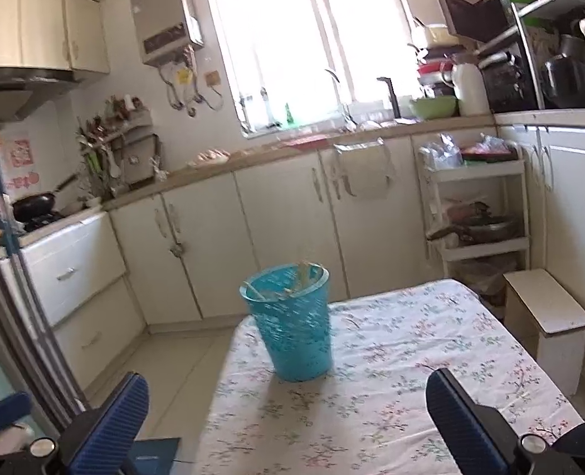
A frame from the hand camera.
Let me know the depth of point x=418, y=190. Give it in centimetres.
130.4 centimetres or so.
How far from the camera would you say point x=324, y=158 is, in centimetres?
134.0 centimetres.
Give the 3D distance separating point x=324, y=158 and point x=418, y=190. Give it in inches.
That's roughly 15.5 inches.
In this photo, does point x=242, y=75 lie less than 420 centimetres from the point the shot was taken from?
yes
